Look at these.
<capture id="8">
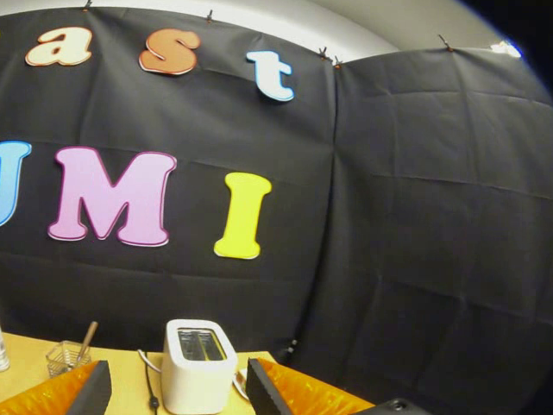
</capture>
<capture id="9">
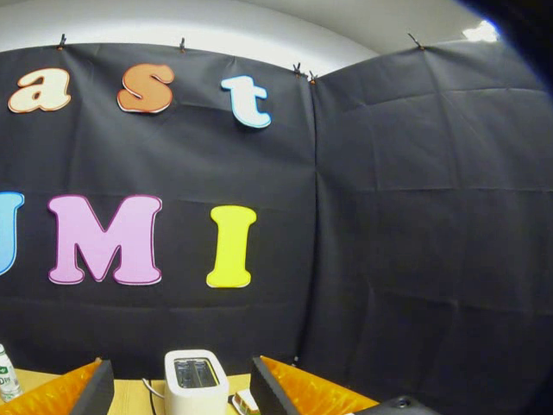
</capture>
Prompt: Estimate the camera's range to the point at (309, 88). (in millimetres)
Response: About 1397 millimeters.

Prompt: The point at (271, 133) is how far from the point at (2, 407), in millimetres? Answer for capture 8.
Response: About 1111 millimeters.

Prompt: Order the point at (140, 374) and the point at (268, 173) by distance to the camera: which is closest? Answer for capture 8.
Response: The point at (140, 374).

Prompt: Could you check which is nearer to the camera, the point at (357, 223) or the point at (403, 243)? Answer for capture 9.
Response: The point at (403, 243).

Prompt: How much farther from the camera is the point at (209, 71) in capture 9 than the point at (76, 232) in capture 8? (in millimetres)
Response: 453 millimeters.

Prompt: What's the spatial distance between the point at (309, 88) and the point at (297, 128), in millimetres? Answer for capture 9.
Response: About 358 millimeters.

